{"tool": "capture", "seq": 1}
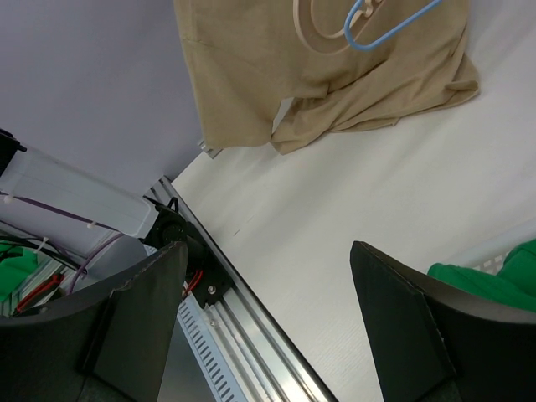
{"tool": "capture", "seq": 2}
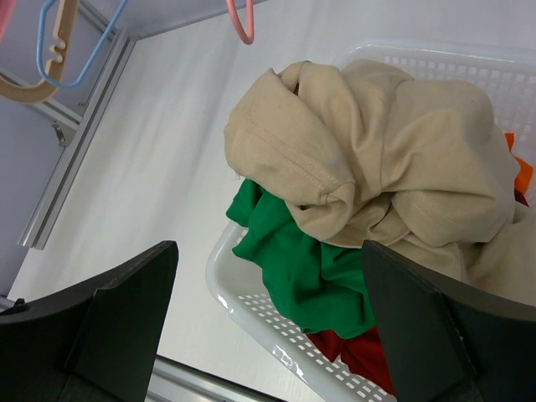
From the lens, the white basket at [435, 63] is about 14 in away.
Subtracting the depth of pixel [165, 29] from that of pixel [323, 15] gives -10 in.
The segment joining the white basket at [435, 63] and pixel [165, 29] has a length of 29 in.
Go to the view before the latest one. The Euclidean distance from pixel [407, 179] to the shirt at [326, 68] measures 11 in.
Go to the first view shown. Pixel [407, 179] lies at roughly 19 in from the camera.
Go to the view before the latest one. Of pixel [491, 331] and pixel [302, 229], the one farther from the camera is pixel [302, 229].
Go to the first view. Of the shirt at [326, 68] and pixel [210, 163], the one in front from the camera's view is the shirt at [326, 68].
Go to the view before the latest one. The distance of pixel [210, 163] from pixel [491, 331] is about 30 in.
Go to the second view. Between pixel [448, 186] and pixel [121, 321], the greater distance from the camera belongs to pixel [448, 186].
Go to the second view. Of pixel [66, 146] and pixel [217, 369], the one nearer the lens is pixel [217, 369].
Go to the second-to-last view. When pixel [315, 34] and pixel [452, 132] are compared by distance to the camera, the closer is pixel [315, 34].
